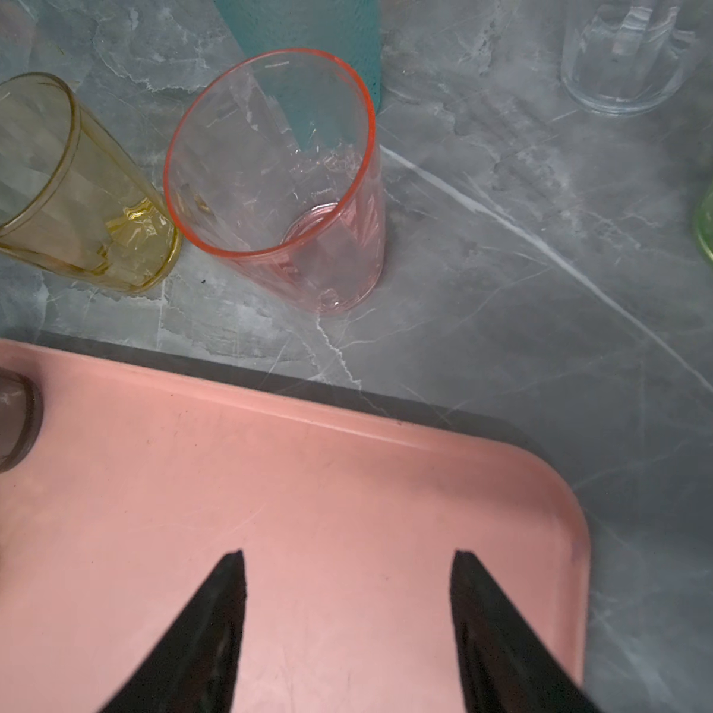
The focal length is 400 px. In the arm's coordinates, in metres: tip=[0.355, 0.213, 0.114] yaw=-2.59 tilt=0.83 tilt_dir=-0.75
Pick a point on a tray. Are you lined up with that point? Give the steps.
Tray: pixel (173, 469)
Where the gripper would land if lowered vertically: (397, 530)
Error right in the picture ≈ -0.122 m
Error up in the picture ≈ 0.027 m
Picture right, in the arm's axes = (cos(yaw), sin(yaw)) = (cos(-2.59), sin(-2.59)) = (-0.852, -0.524)
Picture up, in the arm's axes = (-sin(yaw), cos(yaw)) = (0.524, -0.852)
Move = error right × picture right + error up × picture up = -0.122 × (-0.852, -0.524) + 0.027 × (0.524, -0.852) = (0.118, 0.041) m
Goal = tip + move = (0.355, 0.213) + (0.118, 0.041) = (0.473, 0.254) m
Distance to move = √(0.118² + 0.041²) = 0.125 m
Lined up (within 0.02 m)? 0.125 ≥ 0.02, so no
